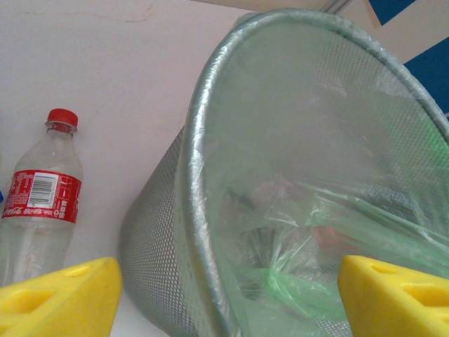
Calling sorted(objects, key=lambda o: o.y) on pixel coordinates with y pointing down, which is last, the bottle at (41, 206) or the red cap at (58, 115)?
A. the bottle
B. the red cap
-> A.
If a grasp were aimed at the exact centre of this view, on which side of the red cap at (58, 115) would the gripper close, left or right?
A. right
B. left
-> A.
